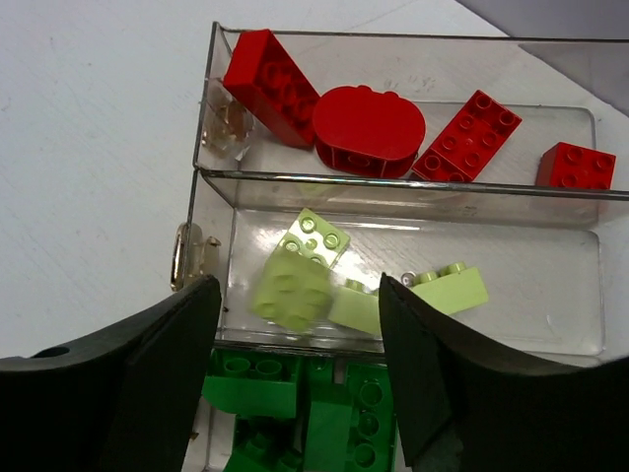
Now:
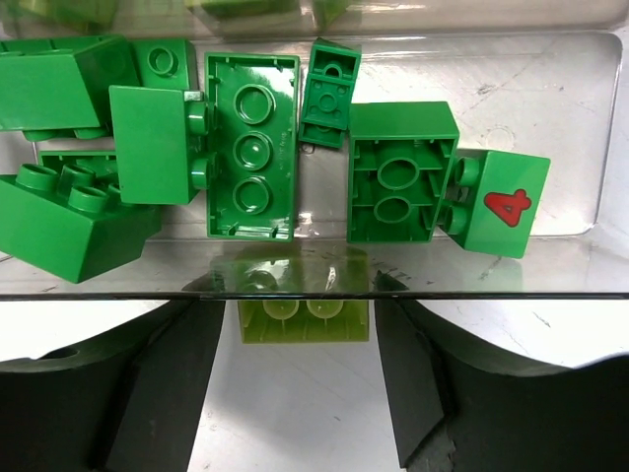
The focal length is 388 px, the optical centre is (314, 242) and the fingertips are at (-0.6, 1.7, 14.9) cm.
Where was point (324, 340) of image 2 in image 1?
out of view
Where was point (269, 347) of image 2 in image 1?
out of view
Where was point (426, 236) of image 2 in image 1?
out of view
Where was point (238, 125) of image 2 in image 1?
[360, 405]
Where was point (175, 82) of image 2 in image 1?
[324, 375]
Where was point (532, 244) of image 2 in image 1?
out of view
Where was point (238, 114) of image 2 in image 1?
[361, 399]
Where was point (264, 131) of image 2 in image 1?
[375, 410]
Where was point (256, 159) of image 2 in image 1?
[368, 428]
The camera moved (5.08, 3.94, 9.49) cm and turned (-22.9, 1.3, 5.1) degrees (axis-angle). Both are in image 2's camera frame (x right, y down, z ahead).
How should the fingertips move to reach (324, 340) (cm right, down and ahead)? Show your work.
In image 1: out of view, so can't triangulate
Depth by eye ≈ 14.2 cm
Right of the camera = (x − centre x) × depth ÷ focal length = (324 − 314) × 14.2 ÷ 388 = 0.4 cm
Down from the camera = (y − centre y) × depth ÷ focal length = (340 − 242) × 14.2 ÷ 388 = 3.6 cm
Offset = (right, down, depth) − fingertips = (0.4, 3.6, 14.2) − (-0.6, 1.7, 14.9) = (1.0, 1.9, -0.7) cm
Between the fingers? yes
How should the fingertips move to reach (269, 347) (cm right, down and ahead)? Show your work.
In image 1: out of view, so can't triangulate
Depth by eye ≈ 16.8 cm
Right of the camera = (x − centre x) × depth ÷ focal length = (269 − 314) × 16.8 ÷ 388 = -1.9 cm
Down from the camera = (y − centre y) × depth ÷ focal length = (347 − 242) × 16.8 ÷ 388 = 4.5 cm
Offset = (right, down, depth) − fingertips = (-1.9, 4.5, 16.8) − (-0.6, 1.7, 14.9) = (-1.3, 2.8, 1.9) cm
Between the fingers? no
